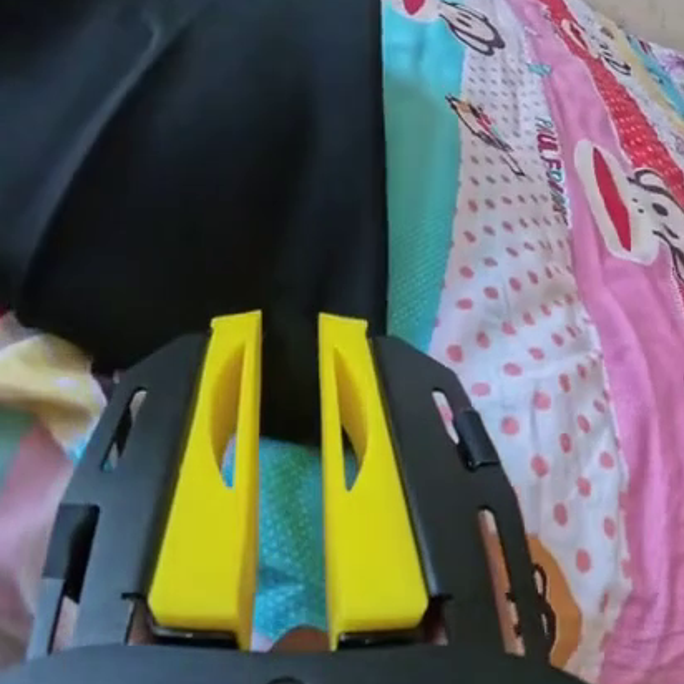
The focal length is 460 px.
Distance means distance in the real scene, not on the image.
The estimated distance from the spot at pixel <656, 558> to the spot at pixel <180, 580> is 195 mm.
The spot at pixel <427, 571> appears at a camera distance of 66 mm.
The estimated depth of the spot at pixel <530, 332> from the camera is 212 mm.
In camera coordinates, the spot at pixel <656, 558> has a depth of 161 mm.
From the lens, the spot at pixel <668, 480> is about 187 mm away.
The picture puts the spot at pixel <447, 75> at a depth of 387 mm.
